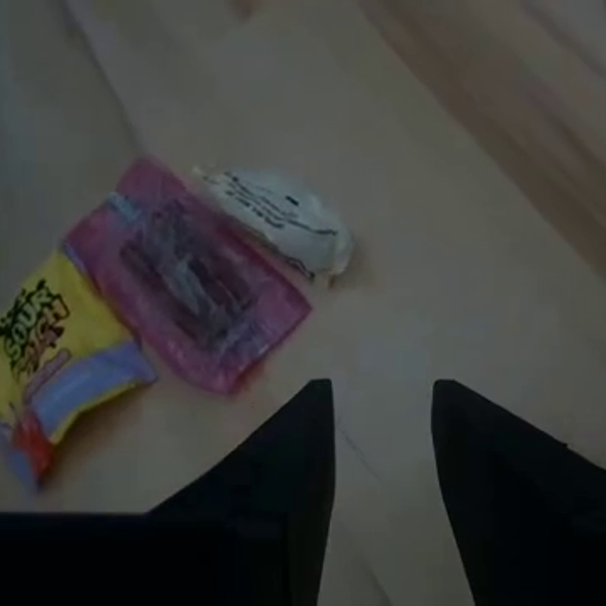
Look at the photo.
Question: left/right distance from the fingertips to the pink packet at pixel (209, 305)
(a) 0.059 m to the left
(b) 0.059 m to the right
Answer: (a) 0.059 m to the left

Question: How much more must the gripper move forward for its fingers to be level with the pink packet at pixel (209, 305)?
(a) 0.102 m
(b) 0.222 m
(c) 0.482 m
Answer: (a) 0.102 m

